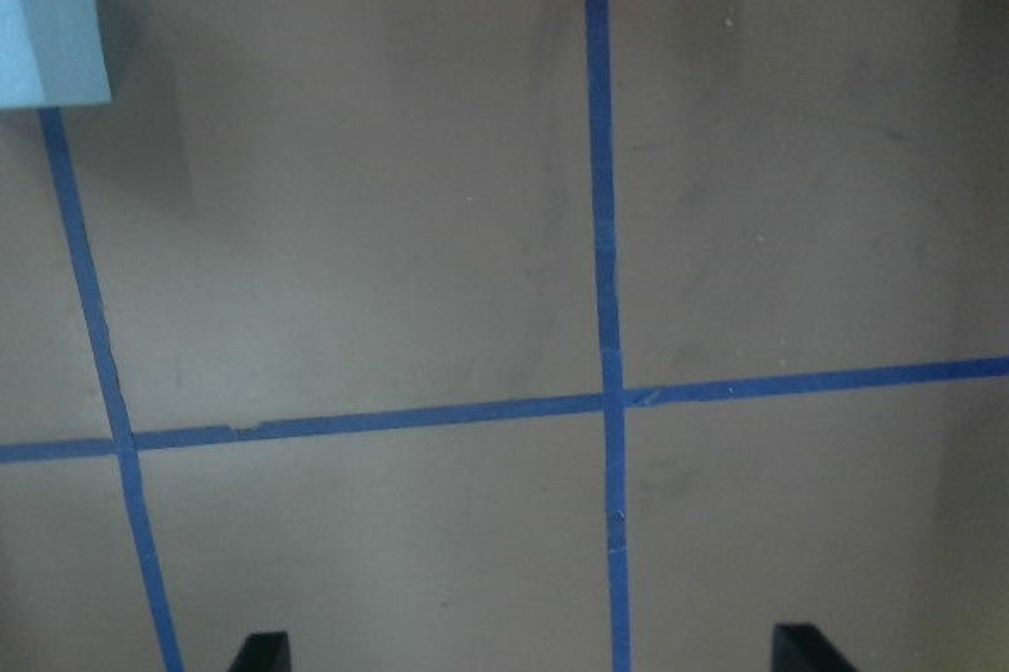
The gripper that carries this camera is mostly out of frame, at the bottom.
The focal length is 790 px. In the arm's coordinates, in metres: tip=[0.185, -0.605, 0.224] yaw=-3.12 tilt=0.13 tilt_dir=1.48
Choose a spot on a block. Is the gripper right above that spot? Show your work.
Block: pixel (9, 19)
Spot straight below the gripper: (499, 369)
Offset right in the image: about -0.137 m
Offset up in the image: about 0.138 m
Image right, in the arm's axes = (cos(yaw), sin(yaw)) = (cos(-3.12), sin(-3.12)) = (-1.000, -0.022)
Image up, in the arm's axes = (-sin(yaw), cos(yaw)) = (0.022, -1.000)
Move = offset right * image right + offset up * image up = -0.137 * (-1.000, -0.022) + 0.138 * (0.022, -1.000) = (0.140, -0.135) m
Goal = tip + move = (0.185, -0.605) + (0.140, -0.135) = (0.325, -0.740) m
Length of the move = sqrt(0.140^2 + (-0.135)^2) = 0.194 m
Lined up (within 0.02 m)? 0.194 >= 0.02, so no
